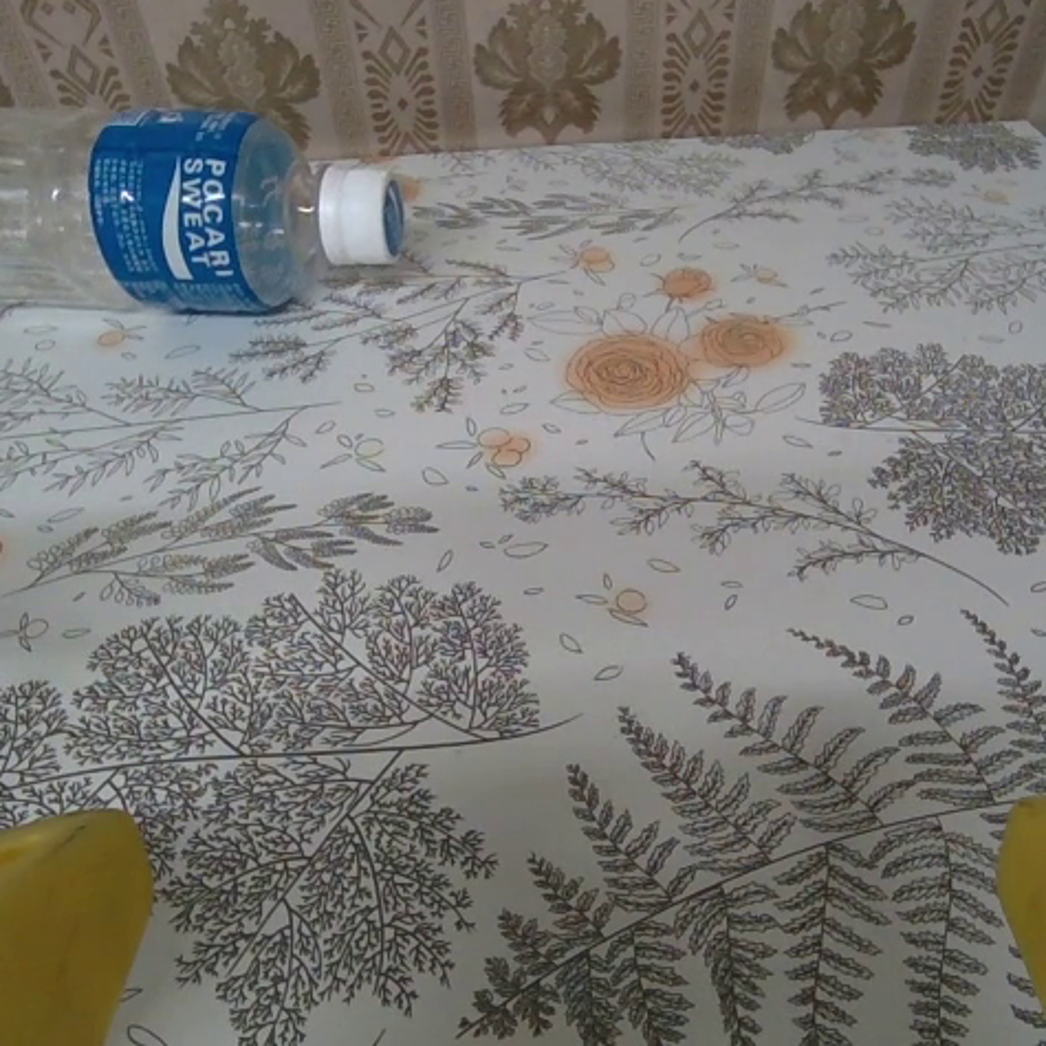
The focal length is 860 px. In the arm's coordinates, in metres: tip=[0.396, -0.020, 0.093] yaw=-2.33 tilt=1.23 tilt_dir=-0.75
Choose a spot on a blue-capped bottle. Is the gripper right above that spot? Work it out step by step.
Blue-capped bottle: pixel (188, 210)
Where the gripper would land: (585, 1039)
Error right in the image ≈ -0.113 m
Error up in the image ≈ 0.209 m
Image right, in the arm's axes = (cos(yaw), sin(yaw)) = (cos(-2.33), sin(-2.33)) = (-0.688, -0.725)
Image up, in the arm's axes = (-sin(yaw), cos(yaw)) = (0.725, -0.688)
Move = error right · image right + error up · image up = -0.113 · (-0.688, -0.725) + 0.209 · (0.725, -0.688) = (0.229, -0.062) m
New position = tip + move = (0.396, -0.020) + (0.229, -0.062) = (0.625, -0.082) m
Length of the move = √(0.229² + (-0.062)²) = 0.237 m
Lined up (within 0.02 m)? 0.237 ≥ 0.02, so no
